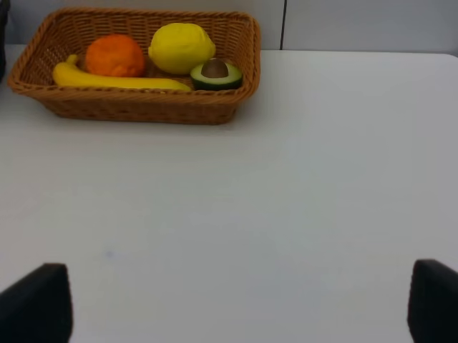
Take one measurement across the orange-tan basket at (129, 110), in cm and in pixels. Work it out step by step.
Real size ≈ 29.7 cm
Edges: (15, 62), (259, 69)
Size in pixels = √((259 − 15)² + (69 − 62)²) = 244 px
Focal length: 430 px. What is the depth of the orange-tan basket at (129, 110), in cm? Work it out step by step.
Distance from the camera = focal length × real size ÷ size in pixels = 430 × 29.7 ÷ 244 = 52.3 cm
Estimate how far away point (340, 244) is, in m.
0.426
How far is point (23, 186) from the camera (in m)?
0.479
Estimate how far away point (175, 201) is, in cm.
46.5
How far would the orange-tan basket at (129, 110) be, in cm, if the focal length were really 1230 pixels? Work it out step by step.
Distance from the camera = focal length × real size ÷ size in pixels = 1230 × 29.7 ÷ 244 = 149.7 cm
